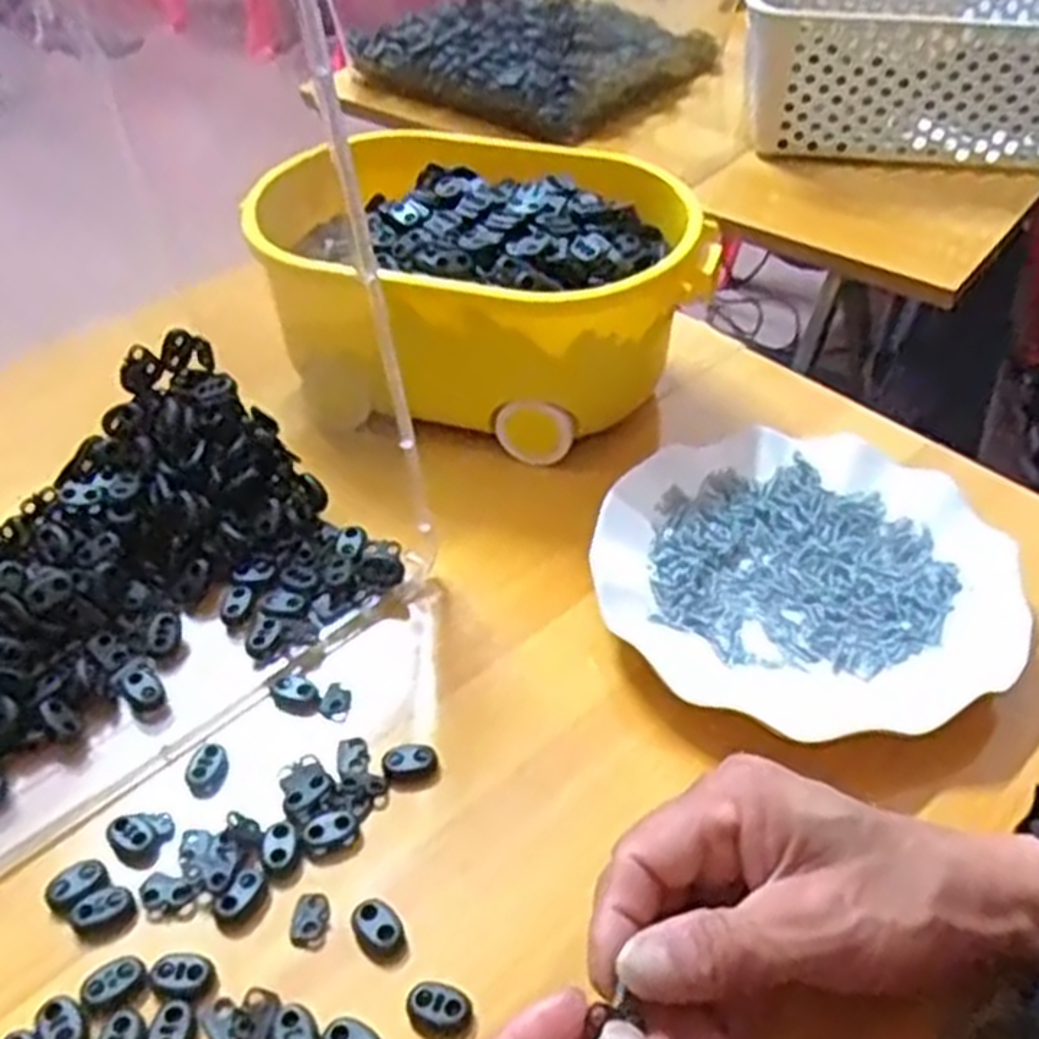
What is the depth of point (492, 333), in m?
0.546
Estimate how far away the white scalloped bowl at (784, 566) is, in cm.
49.2
